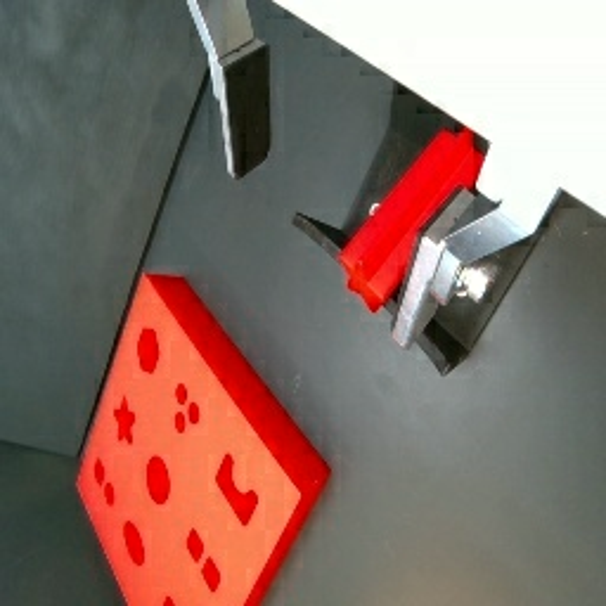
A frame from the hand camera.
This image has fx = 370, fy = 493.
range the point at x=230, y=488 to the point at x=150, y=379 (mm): 118
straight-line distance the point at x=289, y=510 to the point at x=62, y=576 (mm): 339
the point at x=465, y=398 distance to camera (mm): 259
